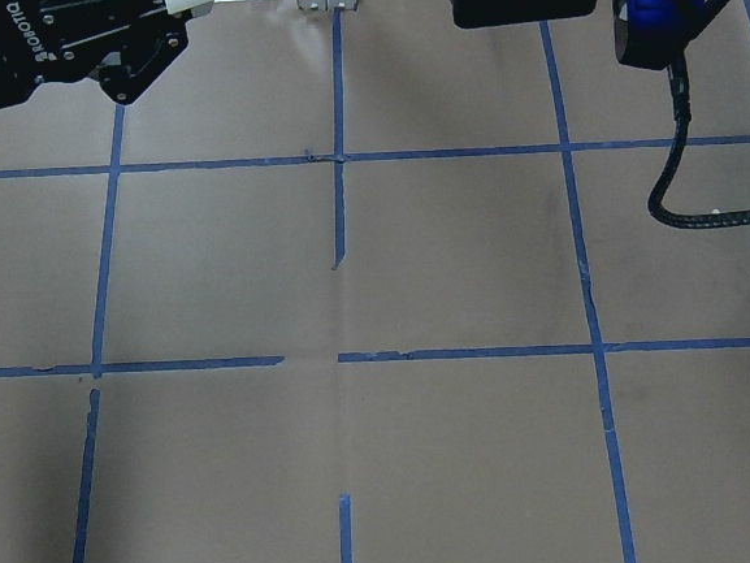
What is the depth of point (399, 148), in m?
0.980
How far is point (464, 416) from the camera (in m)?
0.854
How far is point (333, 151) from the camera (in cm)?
98.8
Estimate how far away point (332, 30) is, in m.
1.046
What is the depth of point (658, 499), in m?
0.809
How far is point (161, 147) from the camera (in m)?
0.997
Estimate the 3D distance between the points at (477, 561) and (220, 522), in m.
0.233
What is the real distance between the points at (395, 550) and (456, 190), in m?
0.387
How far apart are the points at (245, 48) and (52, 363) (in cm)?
43.4
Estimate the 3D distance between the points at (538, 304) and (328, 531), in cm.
30.8
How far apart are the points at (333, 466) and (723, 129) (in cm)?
55.6
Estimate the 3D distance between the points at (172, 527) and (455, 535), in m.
0.256
